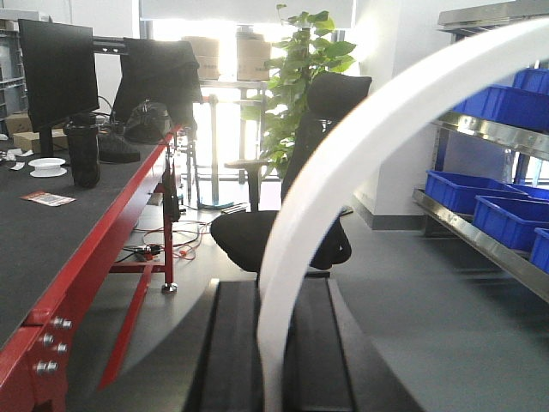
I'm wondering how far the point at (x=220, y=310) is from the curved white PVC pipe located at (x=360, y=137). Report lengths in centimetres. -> 5 cm
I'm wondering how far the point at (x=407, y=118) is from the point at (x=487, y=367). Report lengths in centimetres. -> 199 cm
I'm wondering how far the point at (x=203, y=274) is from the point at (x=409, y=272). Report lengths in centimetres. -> 113 cm
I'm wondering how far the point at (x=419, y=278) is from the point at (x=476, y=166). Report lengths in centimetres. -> 99 cm
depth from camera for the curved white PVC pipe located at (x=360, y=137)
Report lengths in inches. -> 3 in
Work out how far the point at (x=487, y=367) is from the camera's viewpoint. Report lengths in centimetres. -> 173 cm
